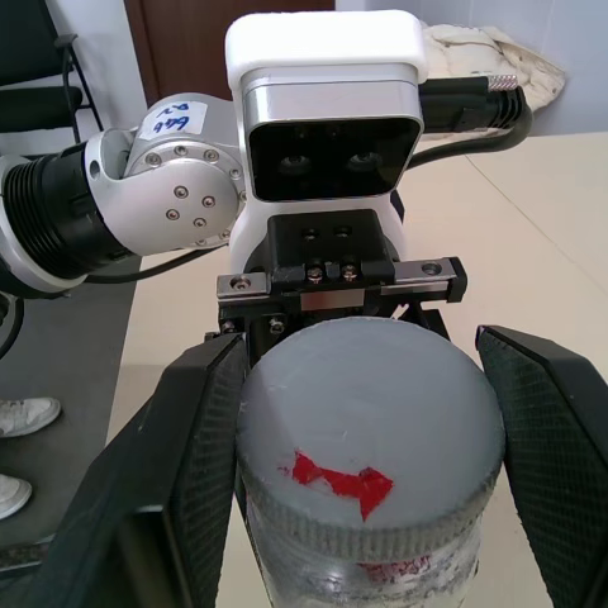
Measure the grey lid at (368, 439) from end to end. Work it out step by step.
Actual span ≈ 4.4 cm
Opposite edges: (238, 439), (503, 439)
Span in the image = 503 − 238 = 265 px
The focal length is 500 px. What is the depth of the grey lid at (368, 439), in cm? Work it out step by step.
Depth = focal length × actual span ÷ span in the image = 500 × 4.4 ÷ 265 = 8.3 cm
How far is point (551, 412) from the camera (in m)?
0.07
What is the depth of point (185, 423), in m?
0.07
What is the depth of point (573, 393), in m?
0.07
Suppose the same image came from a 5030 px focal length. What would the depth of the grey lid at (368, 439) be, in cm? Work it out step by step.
Depth = focal length × actual span ÷ span in the image = 5030 × 4.4 ÷ 265 = 83.5 cm
